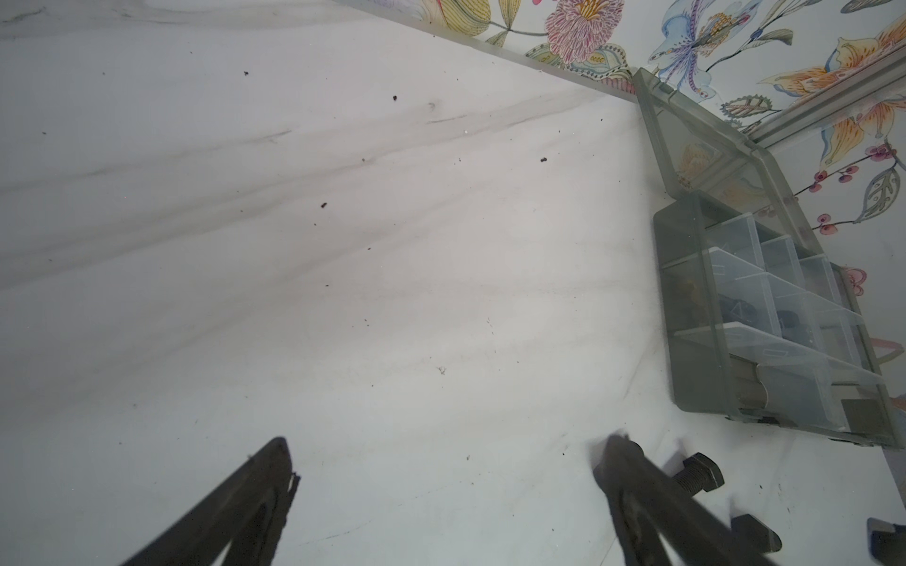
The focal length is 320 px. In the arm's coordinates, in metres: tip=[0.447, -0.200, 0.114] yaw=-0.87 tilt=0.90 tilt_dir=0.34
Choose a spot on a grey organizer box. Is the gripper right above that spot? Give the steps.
Grey organizer box: pixel (772, 356)
Where the gripper would land: (377, 428)
Gap right in the image ≈ 0.376 m
Gap up in the image ≈ 0.050 m
Image right, in the arm's axes = (cos(yaw), sin(yaw)) = (cos(-0.87), sin(-0.87)) = (0.645, -0.764)
Image up, in the arm's axes = (-sin(yaw), cos(yaw)) = (0.764, 0.645)
Move = gap right × image right + gap up × image up = 0.376 × (0.645, -0.764) + 0.050 × (0.764, 0.645) = (0.281, -0.255) m
Goal = tip + move = (0.447, -0.200) + (0.281, -0.255) = (0.728, -0.455) m
Distance to move = √(0.281² + (-0.255)²) = 0.379 m
Lined up (within 0.02 m)? 0.379 ≥ 0.02, so no
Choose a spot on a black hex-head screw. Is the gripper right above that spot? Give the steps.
Black hex-head screw: pixel (700, 476)
Where the gripper would land: (377, 428)
Gap right in the image ≈ 0.247 m
Gap up in the image ≈ -0.039 m
Image right, in the arm's axes = (cos(yaw), sin(yaw)) = (cos(-0.87), sin(-0.87)) = (0.645, -0.764)
Image up, in the arm's axes = (-sin(yaw), cos(yaw)) = (0.764, 0.645)
Move = gap right × image right + gap up × image up = 0.247 × (0.645, -0.764) + (-0.039) × (0.764, 0.645) = (0.130, -0.214) m
Goal = tip + move = (0.447, -0.200) + (0.130, -0.214) = (0.577, -0.414) m
Distance to move = √(0.130² + (-0.214)²) = 0.250 m
Lined up (within 0.02 m)? 0.250 ≥ 0.02, so no
